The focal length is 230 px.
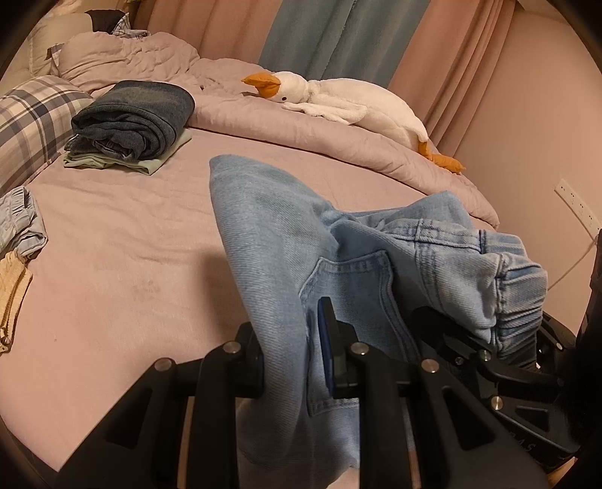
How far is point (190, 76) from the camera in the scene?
0.535 m

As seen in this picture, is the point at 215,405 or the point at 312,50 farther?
the point at 312,50

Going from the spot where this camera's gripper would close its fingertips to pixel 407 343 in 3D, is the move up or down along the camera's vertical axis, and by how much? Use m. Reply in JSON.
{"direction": "down", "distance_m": 0.028}

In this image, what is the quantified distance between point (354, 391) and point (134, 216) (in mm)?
307

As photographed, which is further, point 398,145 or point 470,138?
point 470,138

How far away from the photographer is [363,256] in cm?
14.1

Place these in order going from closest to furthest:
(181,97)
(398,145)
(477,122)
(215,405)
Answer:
(215,405)
(181,97)
(398,145)
(477,122)

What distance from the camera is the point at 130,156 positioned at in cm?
26.9

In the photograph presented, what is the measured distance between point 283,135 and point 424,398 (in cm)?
55.2

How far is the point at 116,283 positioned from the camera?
6.98 inches

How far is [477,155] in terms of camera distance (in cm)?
124.6

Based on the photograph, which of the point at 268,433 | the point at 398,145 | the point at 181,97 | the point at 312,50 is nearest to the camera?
the point at 268,433

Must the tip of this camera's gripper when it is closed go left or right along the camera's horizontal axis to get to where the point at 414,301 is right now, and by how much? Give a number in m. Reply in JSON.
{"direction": "right", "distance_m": 0.070}

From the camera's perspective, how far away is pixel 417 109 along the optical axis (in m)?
1.220

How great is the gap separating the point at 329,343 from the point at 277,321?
0.025 metres

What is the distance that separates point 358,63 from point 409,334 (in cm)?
142.0

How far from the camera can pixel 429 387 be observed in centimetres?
5.5

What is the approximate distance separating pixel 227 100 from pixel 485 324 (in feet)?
2.007

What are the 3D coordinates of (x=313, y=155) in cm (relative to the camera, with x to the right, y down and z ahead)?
(2.9, -22.4, 53.8)

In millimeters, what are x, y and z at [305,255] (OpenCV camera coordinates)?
(2, 5, 134)

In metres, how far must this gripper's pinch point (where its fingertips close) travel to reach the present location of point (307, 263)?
0.025

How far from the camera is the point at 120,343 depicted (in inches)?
5.60

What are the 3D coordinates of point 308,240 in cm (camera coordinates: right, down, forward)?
(0.4, -0.4, 13.8)

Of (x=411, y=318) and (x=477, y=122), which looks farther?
(x=477, y=122)

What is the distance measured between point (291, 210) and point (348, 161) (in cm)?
50.0

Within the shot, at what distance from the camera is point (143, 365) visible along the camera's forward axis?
0.461ft

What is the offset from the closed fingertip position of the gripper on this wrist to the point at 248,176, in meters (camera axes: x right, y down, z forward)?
(-0.033, -0.078, 0.004)
